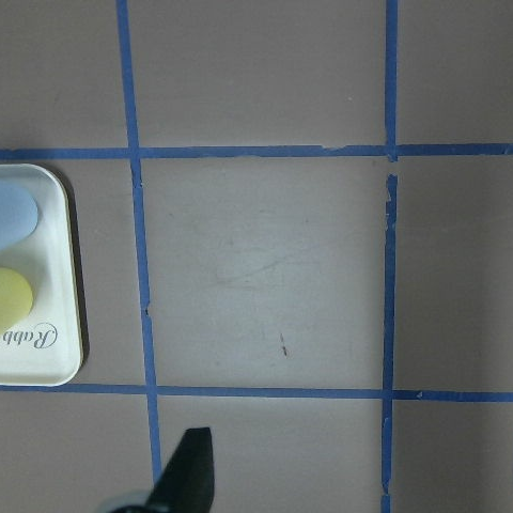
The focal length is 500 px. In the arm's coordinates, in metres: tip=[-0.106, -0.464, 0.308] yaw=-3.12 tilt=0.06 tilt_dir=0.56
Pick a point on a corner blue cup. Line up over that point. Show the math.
Corner blue cup: at (6, 207)
Going straight down, the gripper lands at: (355, 270)
Offset right in the image: about -0.298 m
Offset up in the image: about 0.068 m
Image right, in the arm's axes = (cos(yaw), sin(yaw)) = (cos(-3.12), sin(-3.12)) = (-1.000, -0.022)
Image up, in the arm's axes = (-sin(yaw), cos(yaw)) = (0.022, -1.000)
Move = offset right * image right + offset up * image up = -0.298 * (-1.000, -0.022) + 0.068 * (0.022, -1.000) = (0.299, -0.061) m
New position = tip + move = (-0.106, -0.464) + (0.299, -0.061) = (0.193, -0.525) m
Distance to move = sqrt(0.299^2 + (-0.061)^2) = 0.305 m
Already lined up (within 0.02 m)? 0.305 >= 0.02, so no
